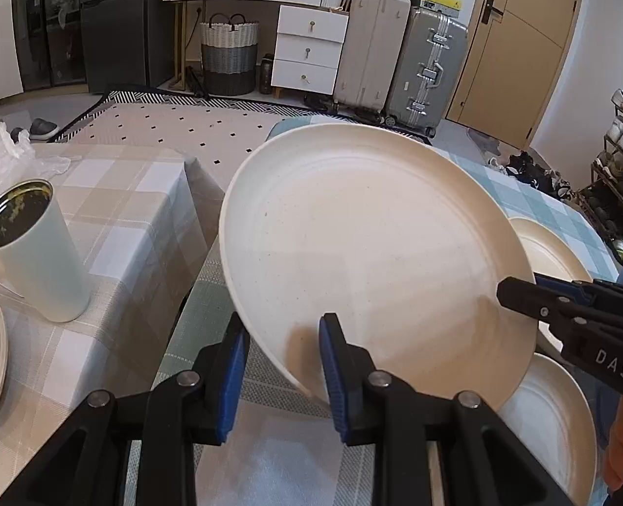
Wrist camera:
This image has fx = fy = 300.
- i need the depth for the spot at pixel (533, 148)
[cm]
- The spot at pixel (533, 148) sits about 247.6 cm away.
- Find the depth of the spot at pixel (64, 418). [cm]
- It's roughly 19.4 cm from the lens.
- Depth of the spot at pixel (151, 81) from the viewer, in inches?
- Looks like 67.2 in.
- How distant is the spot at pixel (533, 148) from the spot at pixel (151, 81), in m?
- My estimate is 3.721 m.
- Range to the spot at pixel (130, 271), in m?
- About 0.349 m from the camera.
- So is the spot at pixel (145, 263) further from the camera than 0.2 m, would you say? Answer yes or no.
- yes
